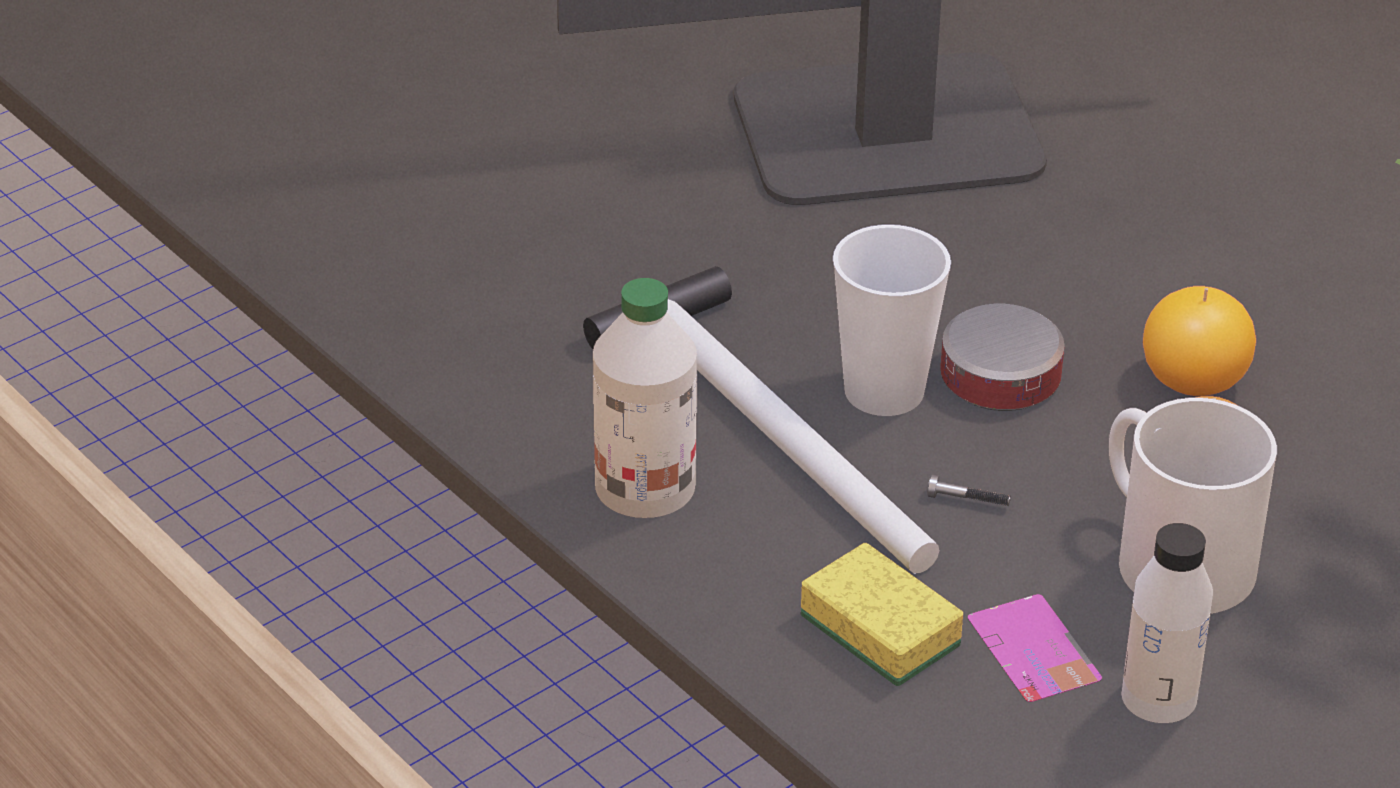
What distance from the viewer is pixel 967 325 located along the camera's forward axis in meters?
2.284

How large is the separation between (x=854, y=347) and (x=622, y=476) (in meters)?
0.192

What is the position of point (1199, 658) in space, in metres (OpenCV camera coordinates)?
(0.308, 0.163, 2.009)

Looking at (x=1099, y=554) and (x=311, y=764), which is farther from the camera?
(x=1099, y=554)

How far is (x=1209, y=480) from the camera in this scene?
2147mm

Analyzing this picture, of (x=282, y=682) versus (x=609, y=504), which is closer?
(x=282, y=682)

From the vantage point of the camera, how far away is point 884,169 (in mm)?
2471

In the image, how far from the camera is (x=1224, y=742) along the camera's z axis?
2020mm

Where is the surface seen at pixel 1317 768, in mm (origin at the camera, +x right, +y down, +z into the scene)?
(380, 230, 2003)

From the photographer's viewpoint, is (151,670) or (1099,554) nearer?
(151,670)

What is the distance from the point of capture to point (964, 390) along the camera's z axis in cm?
226.3

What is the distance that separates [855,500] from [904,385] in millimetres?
119

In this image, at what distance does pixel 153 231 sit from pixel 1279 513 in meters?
0.871

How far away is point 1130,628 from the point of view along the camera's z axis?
2.012 meters

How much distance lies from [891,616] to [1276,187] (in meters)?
0.601

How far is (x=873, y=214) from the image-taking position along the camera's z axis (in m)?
2.444

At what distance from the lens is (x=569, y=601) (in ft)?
9.890

